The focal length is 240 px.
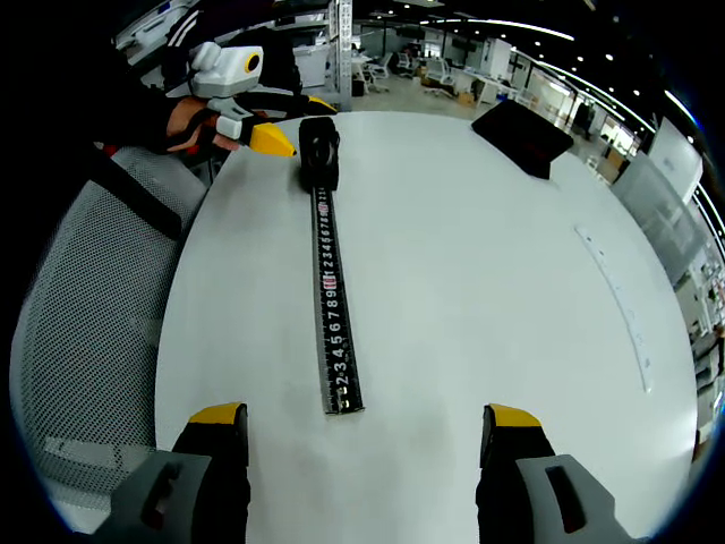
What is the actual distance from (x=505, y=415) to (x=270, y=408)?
0.482ft

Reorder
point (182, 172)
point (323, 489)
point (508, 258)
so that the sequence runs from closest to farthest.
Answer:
point (323, 489) → point (508, 258) → point (182, 172)

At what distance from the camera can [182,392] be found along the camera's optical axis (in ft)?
0.47

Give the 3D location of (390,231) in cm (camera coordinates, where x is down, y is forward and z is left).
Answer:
(-5.7, 23.1, -2.5)

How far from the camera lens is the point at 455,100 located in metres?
2.70

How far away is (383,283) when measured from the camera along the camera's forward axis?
7.88 inches

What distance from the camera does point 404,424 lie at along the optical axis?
144mm

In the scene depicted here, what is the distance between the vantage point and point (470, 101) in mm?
2547

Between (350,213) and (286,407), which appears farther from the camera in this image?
(350,213)

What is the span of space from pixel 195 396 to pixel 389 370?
157 mm

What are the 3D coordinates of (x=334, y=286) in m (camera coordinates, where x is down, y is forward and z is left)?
(-0.003, 0.191, 0.024)

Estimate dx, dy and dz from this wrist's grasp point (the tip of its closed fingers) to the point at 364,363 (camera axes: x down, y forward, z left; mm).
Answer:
(-10, 41, 5)

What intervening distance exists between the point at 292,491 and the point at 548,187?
0.53 metres

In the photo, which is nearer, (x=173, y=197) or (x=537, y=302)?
(x=537, y=302)

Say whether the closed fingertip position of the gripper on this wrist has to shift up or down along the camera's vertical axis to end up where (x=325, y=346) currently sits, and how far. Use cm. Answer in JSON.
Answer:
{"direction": "up", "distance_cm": 2.3}

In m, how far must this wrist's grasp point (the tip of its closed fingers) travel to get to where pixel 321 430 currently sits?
0.05

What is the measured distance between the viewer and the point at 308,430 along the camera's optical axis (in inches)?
5.53

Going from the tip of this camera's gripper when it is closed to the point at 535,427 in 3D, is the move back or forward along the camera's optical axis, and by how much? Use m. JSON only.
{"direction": "back", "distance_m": 0.055}

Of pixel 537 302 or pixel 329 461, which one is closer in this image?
pixel 329 461

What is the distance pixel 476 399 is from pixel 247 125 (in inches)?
11.40

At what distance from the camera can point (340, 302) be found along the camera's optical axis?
0.601 feet

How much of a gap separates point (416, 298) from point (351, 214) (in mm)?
114

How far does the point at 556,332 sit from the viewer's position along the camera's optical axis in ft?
0.58

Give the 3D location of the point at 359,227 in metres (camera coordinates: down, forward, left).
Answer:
(-0.062, 0.234, 0.005)

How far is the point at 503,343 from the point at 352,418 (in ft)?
0.43

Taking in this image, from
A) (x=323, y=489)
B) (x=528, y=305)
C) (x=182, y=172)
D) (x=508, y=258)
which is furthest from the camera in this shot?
(x=182, y=172)

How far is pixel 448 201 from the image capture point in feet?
0.85
